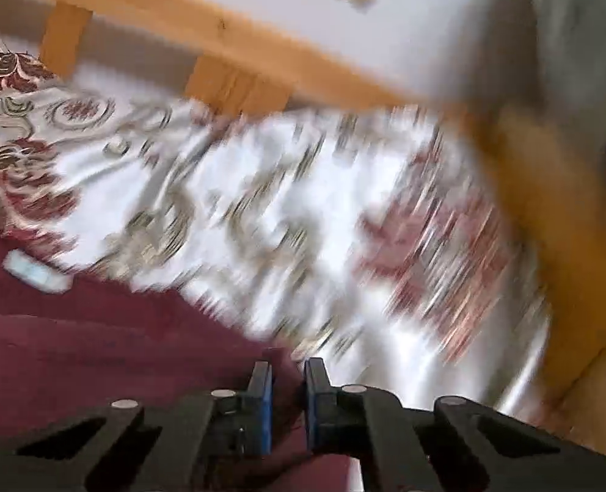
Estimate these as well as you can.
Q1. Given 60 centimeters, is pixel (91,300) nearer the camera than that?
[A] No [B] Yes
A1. B

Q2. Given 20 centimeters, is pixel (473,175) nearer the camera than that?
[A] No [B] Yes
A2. A

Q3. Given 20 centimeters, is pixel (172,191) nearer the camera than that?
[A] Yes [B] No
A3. B

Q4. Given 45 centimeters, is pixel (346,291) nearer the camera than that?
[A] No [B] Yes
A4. B

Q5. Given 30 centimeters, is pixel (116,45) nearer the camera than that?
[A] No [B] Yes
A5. A

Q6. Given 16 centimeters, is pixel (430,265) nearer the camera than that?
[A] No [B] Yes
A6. A

